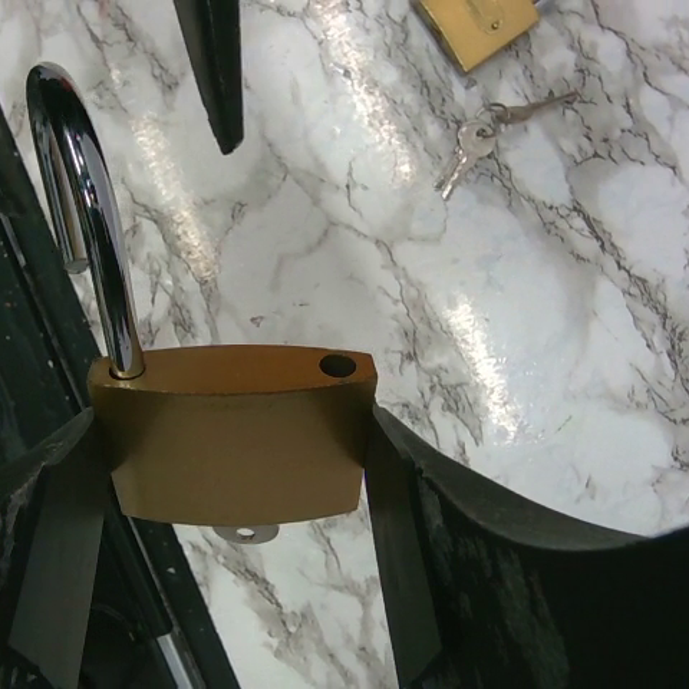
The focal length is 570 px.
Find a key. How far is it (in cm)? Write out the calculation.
Location: (477, 137)
Opposite edges: (436, 182), (488, 125)
Span in the image = sqrt((488 - 436)^2 + (182 - 125)^2) = 77 px
Actual span: about 4.2 cm
Distance = focal length * actual span / span in the image = 570 * 4.2 / 77 = 31.1 cm
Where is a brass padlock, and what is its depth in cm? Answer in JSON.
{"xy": [240, 438], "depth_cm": 13.1}
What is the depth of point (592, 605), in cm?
4.9
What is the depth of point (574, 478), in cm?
32.9
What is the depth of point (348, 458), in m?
0.14
